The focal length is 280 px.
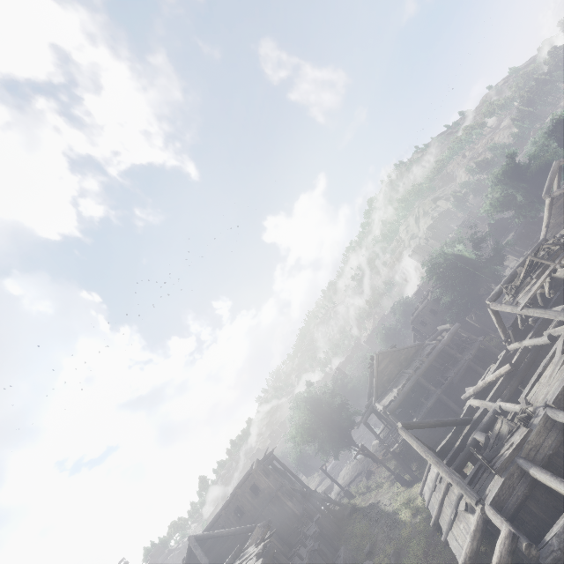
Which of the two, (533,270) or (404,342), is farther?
(404,342)

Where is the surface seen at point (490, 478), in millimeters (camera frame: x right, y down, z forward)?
(8811, 8327, 11922)

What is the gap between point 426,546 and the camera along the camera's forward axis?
16.8 metres

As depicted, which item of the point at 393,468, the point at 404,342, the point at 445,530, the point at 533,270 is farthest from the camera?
the point at 404,342

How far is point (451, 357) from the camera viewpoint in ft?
96.7

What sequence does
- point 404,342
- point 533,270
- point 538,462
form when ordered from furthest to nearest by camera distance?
point 404,342 > point 533,270 > point 538,462

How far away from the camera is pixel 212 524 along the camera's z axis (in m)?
25.8

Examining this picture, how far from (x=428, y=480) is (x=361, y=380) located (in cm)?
6167

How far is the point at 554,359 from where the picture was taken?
43.5ft

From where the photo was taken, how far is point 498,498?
10.7m

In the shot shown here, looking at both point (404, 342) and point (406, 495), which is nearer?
point (406, 495)

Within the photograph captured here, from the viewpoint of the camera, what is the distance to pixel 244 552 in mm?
16922

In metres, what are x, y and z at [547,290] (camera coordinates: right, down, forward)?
(18.23, 0.57, 19.34)

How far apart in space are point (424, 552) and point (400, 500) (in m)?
6.36

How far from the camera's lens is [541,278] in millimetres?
14562

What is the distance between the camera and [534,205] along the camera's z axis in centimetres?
3847

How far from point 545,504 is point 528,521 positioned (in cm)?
87

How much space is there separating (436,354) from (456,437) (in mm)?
10380

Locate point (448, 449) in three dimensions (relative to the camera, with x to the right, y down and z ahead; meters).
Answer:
(11.03, 11.14, 18.72)

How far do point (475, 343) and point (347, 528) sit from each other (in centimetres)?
2142

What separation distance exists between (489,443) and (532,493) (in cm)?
272

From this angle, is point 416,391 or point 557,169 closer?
point 557,169

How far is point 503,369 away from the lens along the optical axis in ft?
56.1
